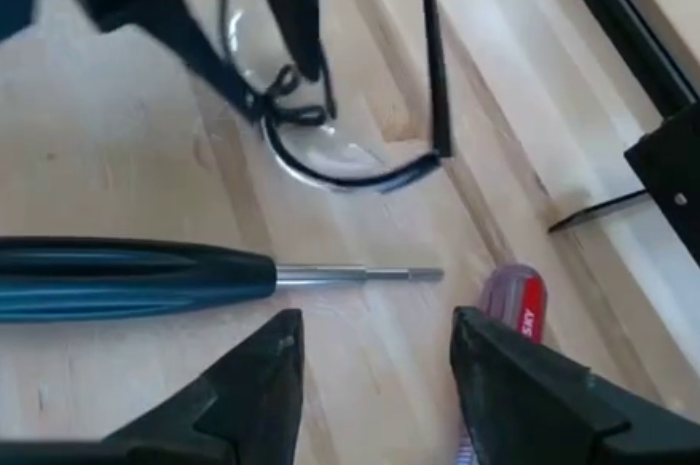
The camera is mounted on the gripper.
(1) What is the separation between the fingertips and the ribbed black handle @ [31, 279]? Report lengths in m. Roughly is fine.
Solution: 0.11
